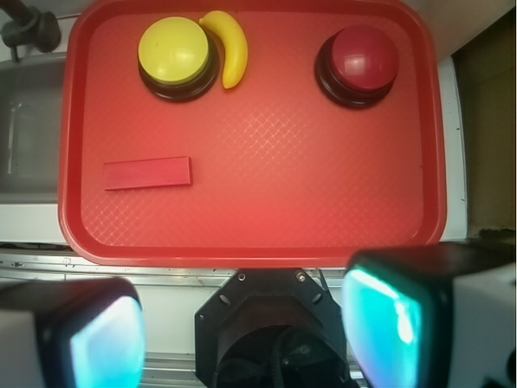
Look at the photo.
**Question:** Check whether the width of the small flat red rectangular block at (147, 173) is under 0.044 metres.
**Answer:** Yep.

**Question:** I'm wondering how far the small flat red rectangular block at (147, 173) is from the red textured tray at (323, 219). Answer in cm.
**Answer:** Roughly 19.1 centimetres.

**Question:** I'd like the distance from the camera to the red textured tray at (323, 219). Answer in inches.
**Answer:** About 11.1 inches.

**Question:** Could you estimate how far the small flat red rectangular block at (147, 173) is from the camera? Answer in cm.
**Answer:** 27.6 centimetres.

